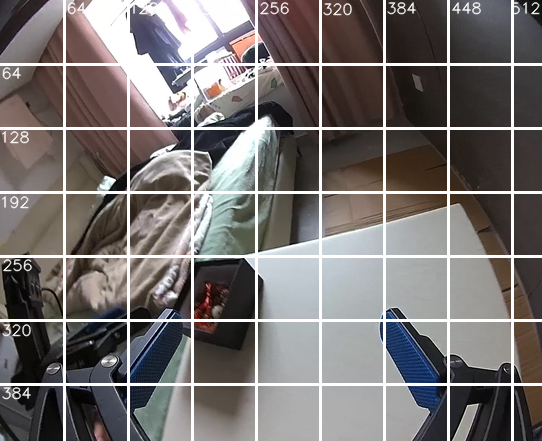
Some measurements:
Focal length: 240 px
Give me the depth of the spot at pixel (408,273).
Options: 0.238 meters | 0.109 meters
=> 0.238 meters
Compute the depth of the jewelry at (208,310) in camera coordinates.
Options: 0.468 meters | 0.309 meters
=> 0.309 meters
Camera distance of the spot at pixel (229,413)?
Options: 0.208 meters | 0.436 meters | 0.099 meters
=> 0.208 meters
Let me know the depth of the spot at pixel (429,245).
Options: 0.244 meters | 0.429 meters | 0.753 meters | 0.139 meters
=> 0.244 meters
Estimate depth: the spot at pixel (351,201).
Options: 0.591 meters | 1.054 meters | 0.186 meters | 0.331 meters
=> 1.054 meters
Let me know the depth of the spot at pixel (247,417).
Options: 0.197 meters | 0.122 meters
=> 0.197 meters
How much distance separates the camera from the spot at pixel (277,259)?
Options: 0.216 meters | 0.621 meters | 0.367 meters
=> 0.367 meters
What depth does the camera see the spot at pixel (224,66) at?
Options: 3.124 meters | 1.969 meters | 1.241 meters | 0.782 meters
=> 1.969 meters
